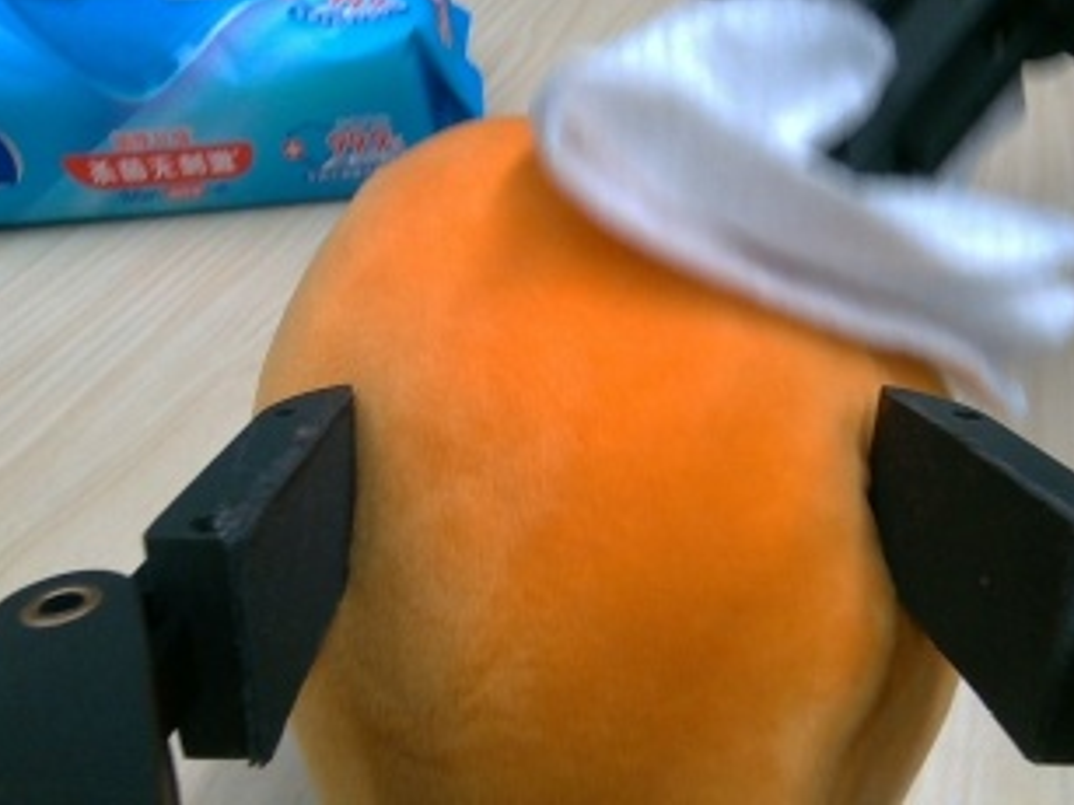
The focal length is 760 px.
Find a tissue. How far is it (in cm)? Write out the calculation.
Location: (781, 159)
Edge pixels: (766, 301), (888, 37)
Size in pixels = √((888 - 766)² + (301 - 37)²) = 291 px
Actual size ≈ 3.7 cm
Distance from the camera = focal length × actual size / size in pixels = 760 × 3.7 / 291 = 9.7 cm
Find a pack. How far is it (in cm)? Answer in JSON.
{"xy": [134, 106], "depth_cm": 24.3}
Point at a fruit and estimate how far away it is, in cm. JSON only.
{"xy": [575, 316], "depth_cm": 9.2}
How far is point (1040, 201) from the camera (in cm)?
28.7
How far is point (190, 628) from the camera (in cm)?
6.3
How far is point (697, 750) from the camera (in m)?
0.077
